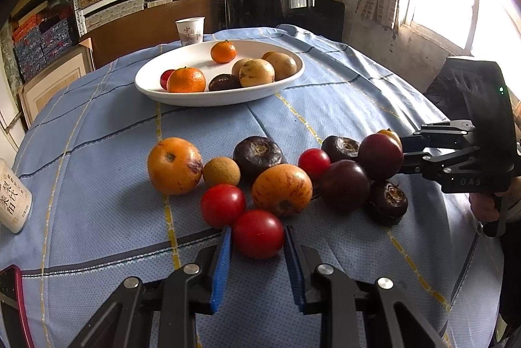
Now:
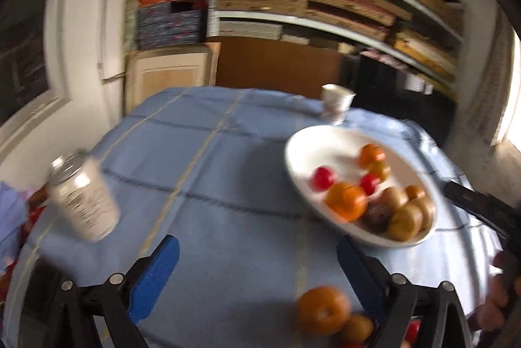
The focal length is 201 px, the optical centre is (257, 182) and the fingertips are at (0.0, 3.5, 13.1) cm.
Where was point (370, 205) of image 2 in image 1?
[218, 76]
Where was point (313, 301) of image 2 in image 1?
[152, 155]
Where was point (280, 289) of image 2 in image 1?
[145, 170]
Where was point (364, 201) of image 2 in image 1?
[201, 72]
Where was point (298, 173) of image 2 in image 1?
[150, 87]
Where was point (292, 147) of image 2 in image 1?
[141, 73]
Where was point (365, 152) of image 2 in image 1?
[217, 49]
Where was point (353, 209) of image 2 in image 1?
[190, 82]
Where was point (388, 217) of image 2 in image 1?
[237, 77]
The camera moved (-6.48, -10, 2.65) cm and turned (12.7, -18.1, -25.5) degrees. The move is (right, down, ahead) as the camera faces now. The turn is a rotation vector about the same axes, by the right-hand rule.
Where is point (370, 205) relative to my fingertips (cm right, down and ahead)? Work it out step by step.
In image 1: (218, 76)
Lens distortion: too large to triangulate
Depth by eye ≈ 21.5 cm
Right of the camera ≈ 13.7 cm
Down from the camera ≈ 2.7 cm
From the fingertips = (right, down, depth) - fingertips = (13.7, 2.7, 21.5) - (0.0, 3.5, 13.1) = (13.7, -0.8, 8.4) cm
Between the fingers? no
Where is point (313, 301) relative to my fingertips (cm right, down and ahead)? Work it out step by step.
In image 1: (152, 155)
Lens distortion: too large to triangulate
Depth by eye ≈ 12.7 cm
Right of the camera ≈ 4.2 cm
Down from the camera ≈ 8.9 cm
From the fingertips = (right, down, depth) - fingertips = (4.2, 8.9, 12.7) - (0.0, 3.5, 13.1) = (4.2, 5.4, -0.4) cm
Between the fingers? no
